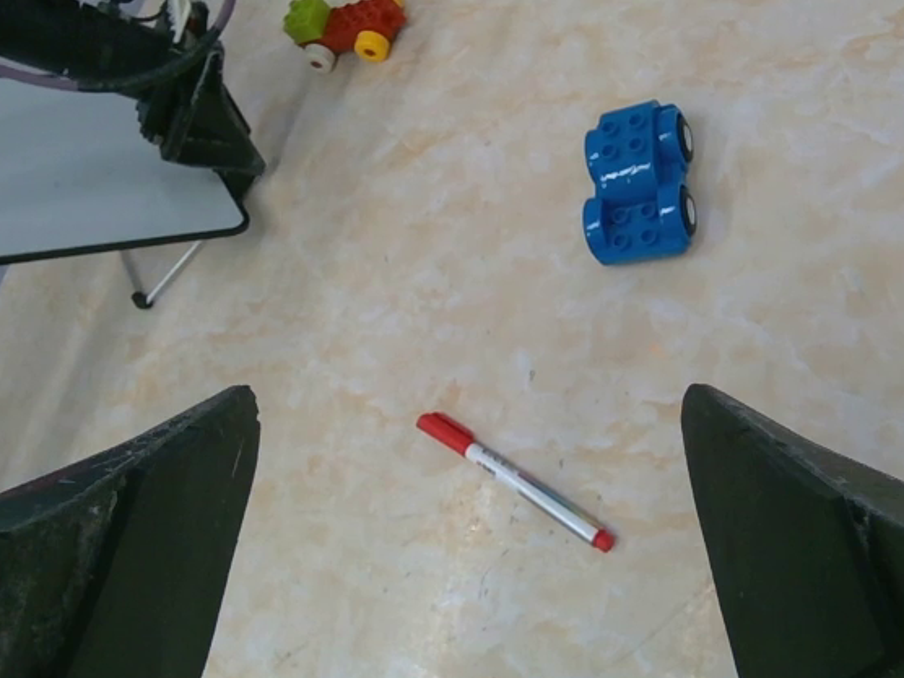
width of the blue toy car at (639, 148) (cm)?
5.0
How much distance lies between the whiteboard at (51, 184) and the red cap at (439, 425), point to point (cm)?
37.2
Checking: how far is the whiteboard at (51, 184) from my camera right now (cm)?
54.2
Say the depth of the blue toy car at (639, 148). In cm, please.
38.8
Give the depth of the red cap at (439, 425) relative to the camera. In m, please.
0.425
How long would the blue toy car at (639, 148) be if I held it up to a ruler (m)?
0.088
